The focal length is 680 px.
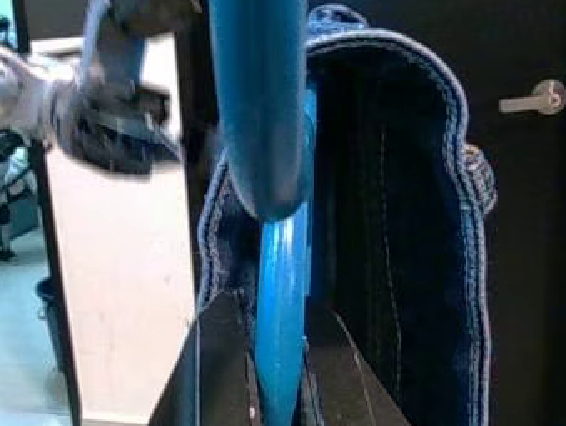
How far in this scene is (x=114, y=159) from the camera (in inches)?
17.58

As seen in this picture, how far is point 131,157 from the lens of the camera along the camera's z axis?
1.468 ft

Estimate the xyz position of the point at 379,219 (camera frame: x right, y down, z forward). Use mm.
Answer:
(21, 1, 155)

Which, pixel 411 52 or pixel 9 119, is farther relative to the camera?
pixel 9 119

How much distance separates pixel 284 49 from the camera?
0.220ft

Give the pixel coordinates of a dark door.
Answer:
[505, 77]

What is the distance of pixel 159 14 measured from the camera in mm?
403

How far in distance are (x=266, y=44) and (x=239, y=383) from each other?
0.119ft

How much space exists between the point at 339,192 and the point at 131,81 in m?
0.308

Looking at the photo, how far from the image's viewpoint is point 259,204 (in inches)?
3.24

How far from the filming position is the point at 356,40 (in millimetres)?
129

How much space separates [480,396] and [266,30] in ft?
0.317

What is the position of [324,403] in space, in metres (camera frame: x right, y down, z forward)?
(0.004, 0.021, 0.076)

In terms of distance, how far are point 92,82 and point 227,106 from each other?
0.378m

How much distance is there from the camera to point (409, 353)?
0.502 feet

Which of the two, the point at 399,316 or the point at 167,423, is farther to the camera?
the point at 399,316

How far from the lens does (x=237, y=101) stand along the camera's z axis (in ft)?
0.230

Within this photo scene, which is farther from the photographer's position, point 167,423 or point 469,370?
point 469,370
